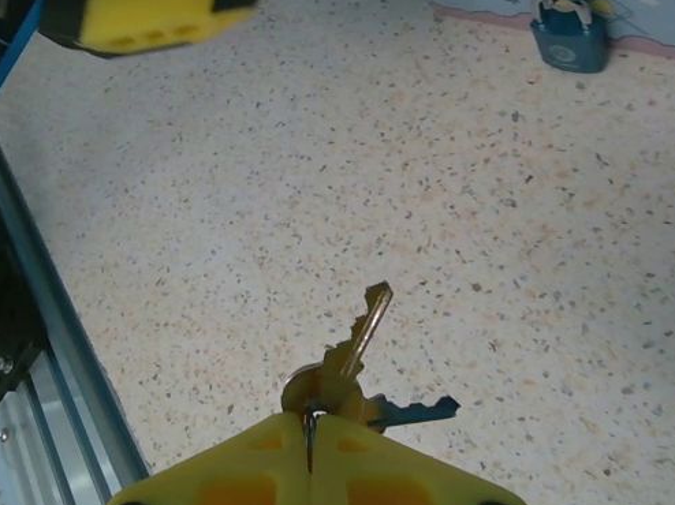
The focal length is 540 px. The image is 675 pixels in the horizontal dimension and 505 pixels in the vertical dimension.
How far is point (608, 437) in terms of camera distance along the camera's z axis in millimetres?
181

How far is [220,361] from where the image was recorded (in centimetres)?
28.0

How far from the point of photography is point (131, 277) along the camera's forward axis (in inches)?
13.36

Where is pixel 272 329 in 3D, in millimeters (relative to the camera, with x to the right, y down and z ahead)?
(-33, 39, 267)

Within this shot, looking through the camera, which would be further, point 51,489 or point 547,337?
point 51,489

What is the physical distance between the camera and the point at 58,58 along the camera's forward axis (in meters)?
0.496

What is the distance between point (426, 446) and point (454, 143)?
129 mm

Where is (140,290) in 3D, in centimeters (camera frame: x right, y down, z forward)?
(-12.5, 2.4, 33.2)

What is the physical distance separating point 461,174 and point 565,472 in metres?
0.122

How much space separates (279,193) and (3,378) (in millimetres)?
263

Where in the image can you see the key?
(360,333)

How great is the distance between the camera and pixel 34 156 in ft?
1.522

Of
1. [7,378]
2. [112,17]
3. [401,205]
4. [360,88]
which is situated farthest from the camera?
[7,378]

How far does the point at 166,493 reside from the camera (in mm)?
65

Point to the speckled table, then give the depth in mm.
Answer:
(575, 254), 202 mm

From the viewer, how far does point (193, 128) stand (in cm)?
34.7

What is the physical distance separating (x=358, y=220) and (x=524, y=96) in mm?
90

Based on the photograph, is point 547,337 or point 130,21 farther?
point 547,337

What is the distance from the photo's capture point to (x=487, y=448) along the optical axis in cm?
20.0
